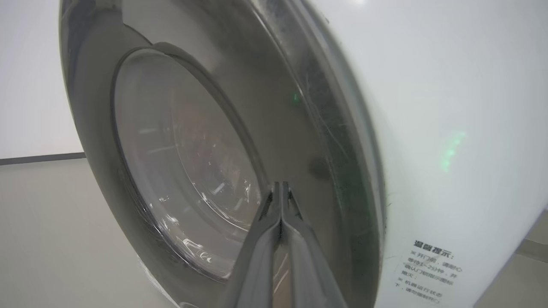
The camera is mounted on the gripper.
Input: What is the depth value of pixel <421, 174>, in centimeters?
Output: 13.6 centimeters
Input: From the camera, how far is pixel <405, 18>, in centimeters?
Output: 10.7 centimeters
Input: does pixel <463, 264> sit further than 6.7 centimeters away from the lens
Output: yes
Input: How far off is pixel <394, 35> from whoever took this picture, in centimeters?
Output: 11.4 centimeters
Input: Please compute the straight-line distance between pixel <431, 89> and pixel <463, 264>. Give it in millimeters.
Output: 118 millimeters
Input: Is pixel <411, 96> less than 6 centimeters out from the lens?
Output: no
